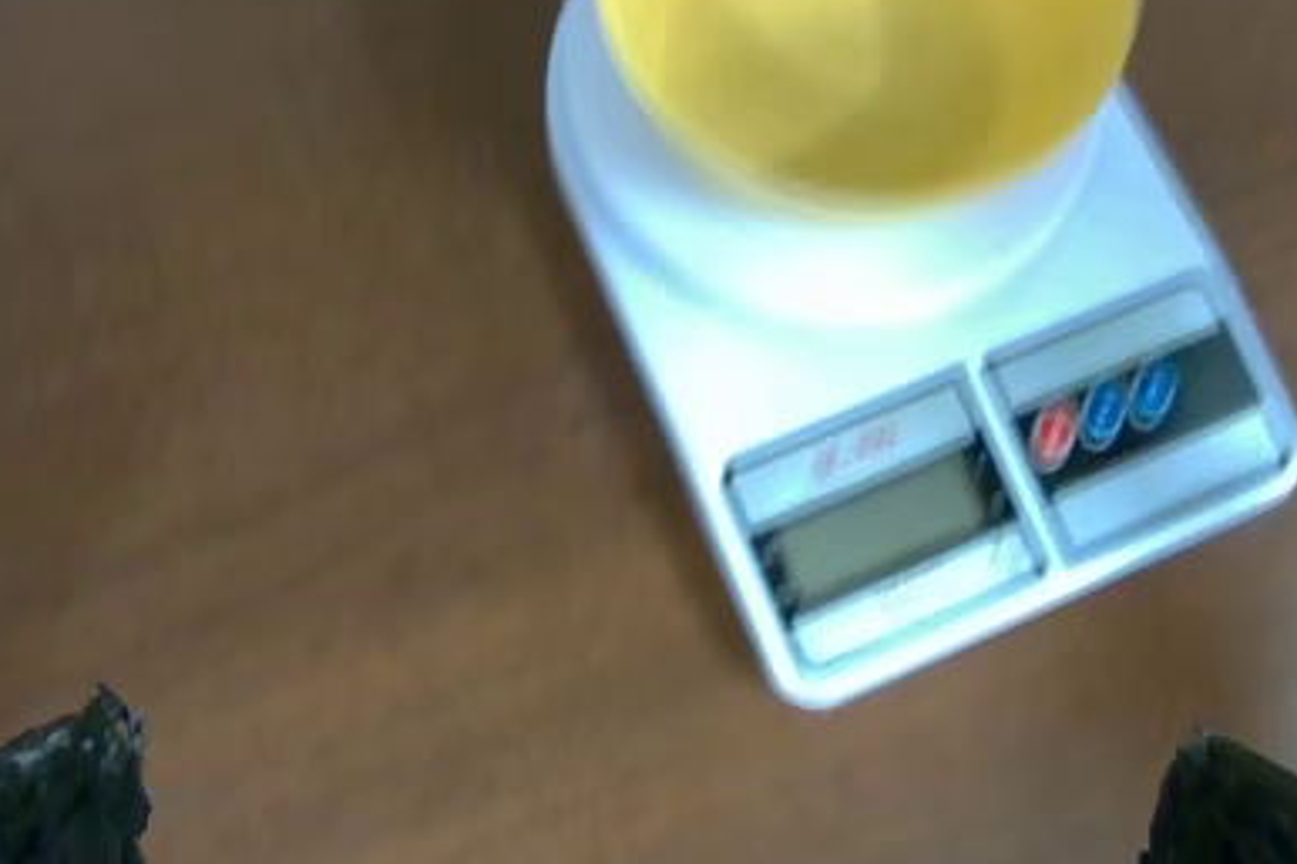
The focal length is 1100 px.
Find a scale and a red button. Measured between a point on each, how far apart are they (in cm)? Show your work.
Scale: pixel (976, 408), depth ≈ 27.6 cm
Red button: pixel (1056, 418), depth ≈ 27.7 cm
Offset in the image plane ≈ 2.1 cm
Depth offset = 27.7 - 27.6 = 0.1 cm
Straight-line distance = √(offset in the image plane² + depth offset²) = √(2.1² + 0.1²) = 2.1 cm
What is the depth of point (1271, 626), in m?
0.285
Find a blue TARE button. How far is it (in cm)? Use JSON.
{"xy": [1154, 395], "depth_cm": 28.0}
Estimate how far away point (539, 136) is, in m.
0.317
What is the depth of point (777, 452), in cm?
27.0
